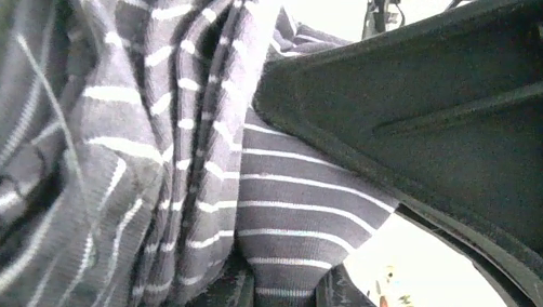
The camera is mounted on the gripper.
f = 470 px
**Depth estimate for pixel (162, 14), please. Give it in inches.**
3in

**Depth estimate for pixel (122, 225), please. Give it in inches.**
3in

**Depth estimate for pixel (34, 108), please. Give it in inches.**
3in

**Depth estimate for pixel (343, 271), please. Give it in inches.**
4in

**Depth estimate for pixel (277, 65), please. Give it in inches.**
4in

